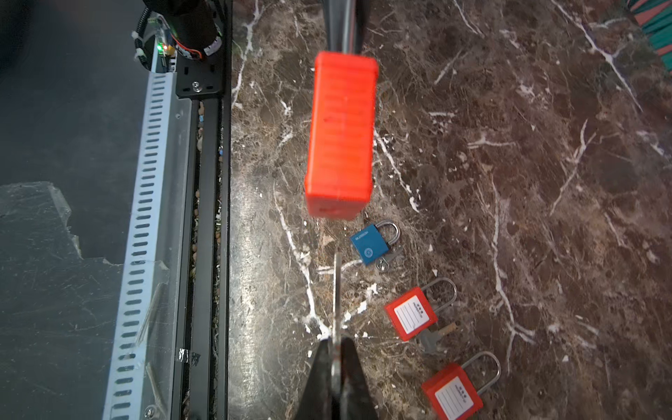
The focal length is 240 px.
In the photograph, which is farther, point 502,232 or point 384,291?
point 502,232

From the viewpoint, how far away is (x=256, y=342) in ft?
0.895

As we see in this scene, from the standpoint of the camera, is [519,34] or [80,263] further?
[519,34]

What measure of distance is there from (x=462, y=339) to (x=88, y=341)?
1.410 feet

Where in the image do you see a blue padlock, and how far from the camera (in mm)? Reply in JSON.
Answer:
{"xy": [371, 243], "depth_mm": 291}

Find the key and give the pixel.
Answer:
[337, 291]

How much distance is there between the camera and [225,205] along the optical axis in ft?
1.045

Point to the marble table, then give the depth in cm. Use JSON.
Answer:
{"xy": [509, 145], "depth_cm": 34.5}

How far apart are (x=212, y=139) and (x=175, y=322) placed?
23.2cm

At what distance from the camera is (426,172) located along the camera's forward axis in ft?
1.092

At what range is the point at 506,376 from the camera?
0.865ft

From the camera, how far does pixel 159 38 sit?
38.4cm

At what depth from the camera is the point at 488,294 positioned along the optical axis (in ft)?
0.944

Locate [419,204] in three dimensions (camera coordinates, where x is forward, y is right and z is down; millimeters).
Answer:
(320, 117, -14)

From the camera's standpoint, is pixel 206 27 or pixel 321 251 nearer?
pixel 321 251

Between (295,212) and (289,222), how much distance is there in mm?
16

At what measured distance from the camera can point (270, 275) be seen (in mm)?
294

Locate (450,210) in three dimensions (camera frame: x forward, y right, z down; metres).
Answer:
(0.317, 0.157, -0.006)

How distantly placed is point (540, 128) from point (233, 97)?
46.6 centimetres

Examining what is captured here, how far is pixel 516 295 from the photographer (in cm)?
28.7
